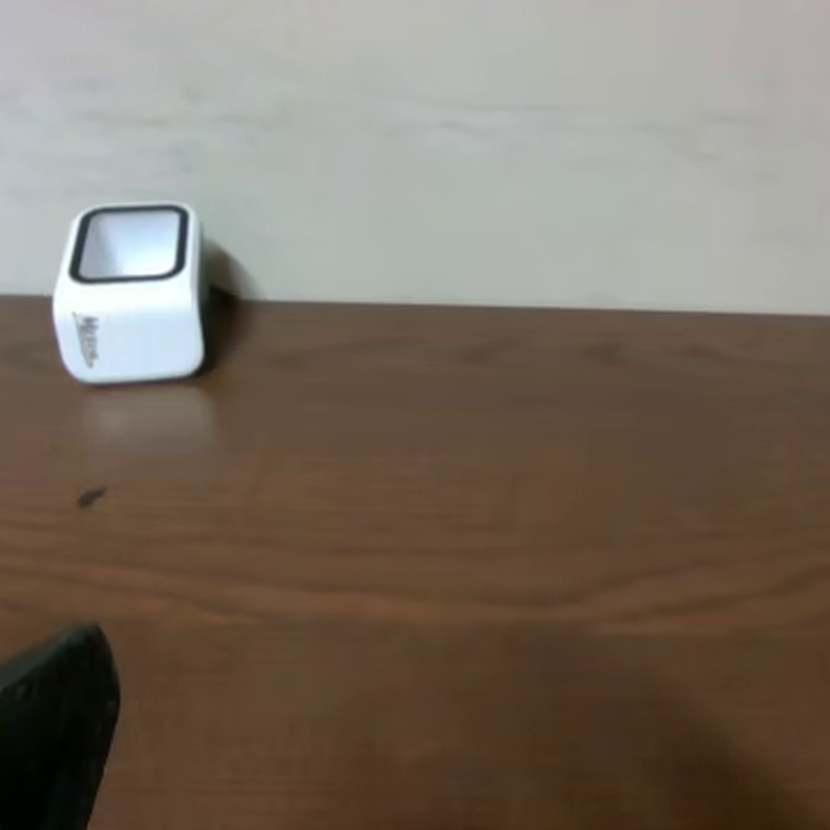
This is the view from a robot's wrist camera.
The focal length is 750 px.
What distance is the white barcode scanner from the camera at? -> approx. 476mm
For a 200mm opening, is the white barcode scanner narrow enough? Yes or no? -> yes
